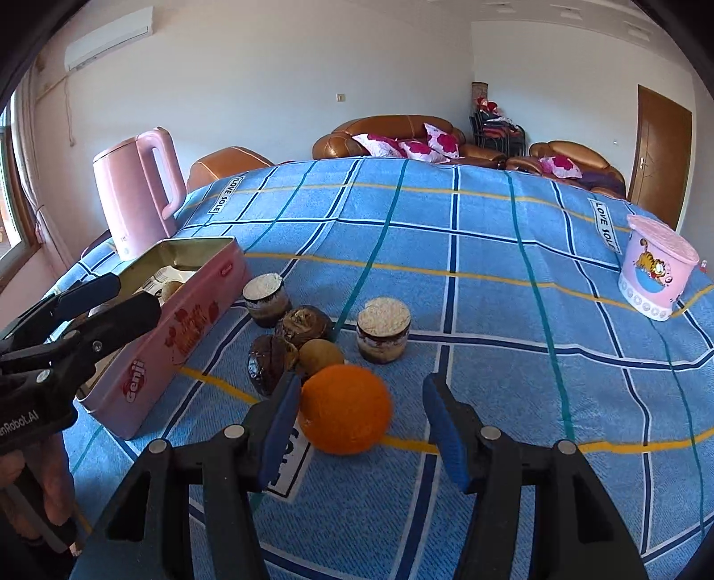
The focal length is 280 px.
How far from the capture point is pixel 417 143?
2.310m

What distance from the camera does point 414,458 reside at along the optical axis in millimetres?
122

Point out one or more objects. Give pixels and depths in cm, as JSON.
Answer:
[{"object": "loose orange", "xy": [345, 408], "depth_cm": 11.0}, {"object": "kiwi", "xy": [320, 354], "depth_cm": 15.3}]

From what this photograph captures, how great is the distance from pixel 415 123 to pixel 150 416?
129.67 inches

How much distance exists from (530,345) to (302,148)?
2.684m

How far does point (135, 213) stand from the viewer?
0.335m

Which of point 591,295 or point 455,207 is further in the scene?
point 455,207

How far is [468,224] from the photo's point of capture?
0.971ft

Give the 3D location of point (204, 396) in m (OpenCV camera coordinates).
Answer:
(-0.103, 0.059, 0.154)

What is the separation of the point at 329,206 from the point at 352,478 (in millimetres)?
324

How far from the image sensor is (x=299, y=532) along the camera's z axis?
9.4 centimetres

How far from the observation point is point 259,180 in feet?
1.397

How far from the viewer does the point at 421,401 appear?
0.147 meters

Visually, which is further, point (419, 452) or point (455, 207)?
point (455, 207)

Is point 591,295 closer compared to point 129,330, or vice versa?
point 129,330

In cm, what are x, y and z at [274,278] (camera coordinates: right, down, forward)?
(-6.7, -2.3, 20.6)

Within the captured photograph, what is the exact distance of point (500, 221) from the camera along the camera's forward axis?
0.291 m

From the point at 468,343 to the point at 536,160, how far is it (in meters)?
3.493
